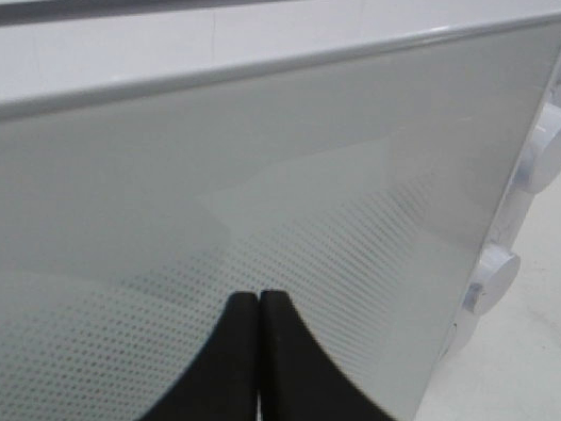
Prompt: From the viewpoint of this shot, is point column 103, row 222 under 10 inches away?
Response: yes

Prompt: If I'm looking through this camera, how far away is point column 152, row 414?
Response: 2.8 inches

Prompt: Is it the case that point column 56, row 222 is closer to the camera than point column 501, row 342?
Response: yes

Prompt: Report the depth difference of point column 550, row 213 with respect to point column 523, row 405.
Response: 7.0 inches

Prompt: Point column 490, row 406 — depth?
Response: 14.7 inches

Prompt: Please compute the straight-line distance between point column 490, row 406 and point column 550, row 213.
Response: 10.2 inches

